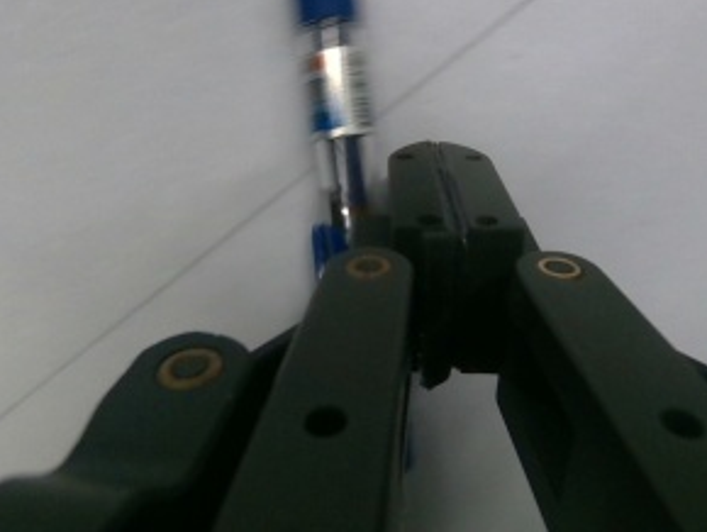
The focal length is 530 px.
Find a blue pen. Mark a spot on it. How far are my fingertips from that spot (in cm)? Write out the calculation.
Where the fingertips would meet: at (420, 216), depth ≈ 10.8 cm
Blue pen: at (342, 113), depth ≈ 9.6 cm
Ahead = object depth - fingertip depth = 9.6 - 10.8 = -1.2 cm
Right of the fingertips ≈ -1.5 cm
Down from the fingertips ≈ -1.8 cm
Total distance = √(ahead² + right² + down²) = √((-1.2)² + (-1.5)² + (-1.8)²) = 2.6 cm
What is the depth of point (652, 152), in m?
0.114
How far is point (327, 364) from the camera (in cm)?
5.8
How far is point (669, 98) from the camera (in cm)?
11.3
